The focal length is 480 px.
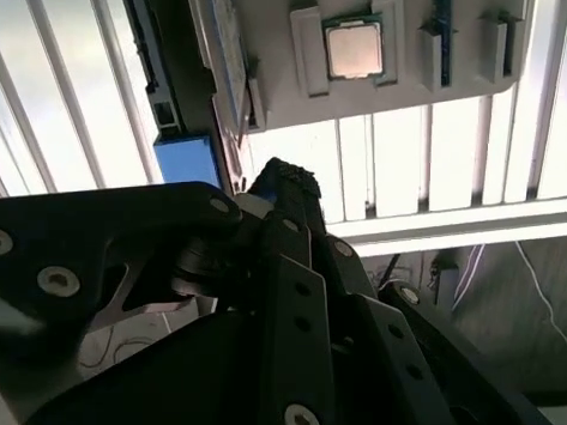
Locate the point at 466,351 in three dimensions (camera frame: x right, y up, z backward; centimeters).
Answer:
(4.1, -3.1, -10.8)

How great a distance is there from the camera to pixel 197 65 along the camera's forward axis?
15.8 centimetres

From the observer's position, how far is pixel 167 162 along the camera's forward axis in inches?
6.72

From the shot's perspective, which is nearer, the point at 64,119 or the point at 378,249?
the point at 64,119

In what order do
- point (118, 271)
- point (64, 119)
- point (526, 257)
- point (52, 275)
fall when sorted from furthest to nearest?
point (526, 257)
point (64, 119)
point (118, 271)
point (52, 275)

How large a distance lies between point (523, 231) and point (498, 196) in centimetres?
4.0

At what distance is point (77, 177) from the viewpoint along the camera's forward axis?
352 millimetres

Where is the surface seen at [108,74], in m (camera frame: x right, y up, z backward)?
(-0.117, 0.092, -0.312)

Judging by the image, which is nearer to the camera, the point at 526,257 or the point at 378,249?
the point at 378,249

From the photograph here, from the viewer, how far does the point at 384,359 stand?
0.09 meters

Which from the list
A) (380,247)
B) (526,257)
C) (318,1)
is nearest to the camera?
(318,1)

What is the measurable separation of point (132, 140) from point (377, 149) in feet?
0.58

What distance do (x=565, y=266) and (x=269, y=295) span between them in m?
1.62

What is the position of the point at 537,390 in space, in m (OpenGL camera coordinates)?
(0.920, -0.648, -1.755)

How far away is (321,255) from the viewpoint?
125 millimetres

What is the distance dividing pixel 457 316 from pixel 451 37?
1.43 m

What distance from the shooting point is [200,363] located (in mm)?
74

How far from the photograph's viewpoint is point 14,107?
0.32m

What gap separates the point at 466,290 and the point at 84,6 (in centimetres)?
143.7

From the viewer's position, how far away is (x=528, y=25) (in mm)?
304

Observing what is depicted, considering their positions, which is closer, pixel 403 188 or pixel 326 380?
pixel 326 380

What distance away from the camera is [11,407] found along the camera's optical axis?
2.39 inches

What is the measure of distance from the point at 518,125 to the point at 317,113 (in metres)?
0.14
